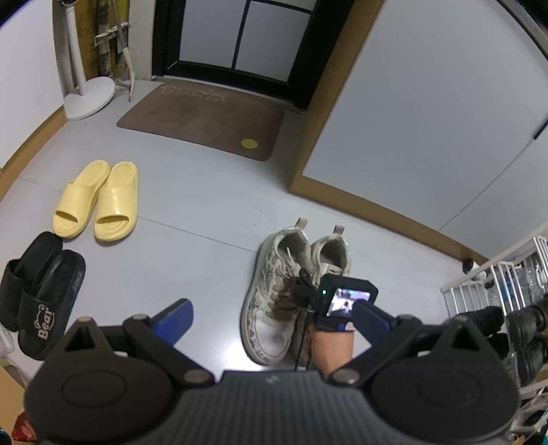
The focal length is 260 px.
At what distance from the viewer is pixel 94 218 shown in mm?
528

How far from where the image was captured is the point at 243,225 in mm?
628

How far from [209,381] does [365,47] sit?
1.659 feet

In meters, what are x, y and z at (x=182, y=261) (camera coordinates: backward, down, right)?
(-0.541, 0.045, -0.201)

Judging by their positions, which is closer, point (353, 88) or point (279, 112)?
point (353, 88)

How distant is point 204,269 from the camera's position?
0.546 m

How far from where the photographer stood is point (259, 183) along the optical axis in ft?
2.334

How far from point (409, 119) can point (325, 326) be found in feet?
1.446

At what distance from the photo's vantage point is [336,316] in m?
0.358

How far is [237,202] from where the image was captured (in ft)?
2.158

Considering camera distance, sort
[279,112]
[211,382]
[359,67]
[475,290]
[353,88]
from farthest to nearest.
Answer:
[279,112]
[475,290]
[353,88]
[359,67]
[211,382]

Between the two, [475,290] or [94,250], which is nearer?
[94,250]

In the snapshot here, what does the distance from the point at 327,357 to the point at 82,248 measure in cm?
58.0

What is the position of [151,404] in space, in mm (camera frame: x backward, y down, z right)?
(-45, 38, -28)

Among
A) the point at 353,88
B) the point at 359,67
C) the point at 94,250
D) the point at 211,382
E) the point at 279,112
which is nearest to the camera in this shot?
the point at 211,382

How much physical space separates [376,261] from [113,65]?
135.6 cm

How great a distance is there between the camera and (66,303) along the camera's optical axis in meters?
0.392

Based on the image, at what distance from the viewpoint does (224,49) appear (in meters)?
0.792

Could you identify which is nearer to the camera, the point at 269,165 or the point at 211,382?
the point at 211,382

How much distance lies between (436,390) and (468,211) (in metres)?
0.770

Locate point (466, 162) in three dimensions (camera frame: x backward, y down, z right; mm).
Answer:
(-459, -193, 476)

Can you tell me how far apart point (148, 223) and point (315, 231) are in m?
0.434

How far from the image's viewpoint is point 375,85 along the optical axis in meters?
0.390
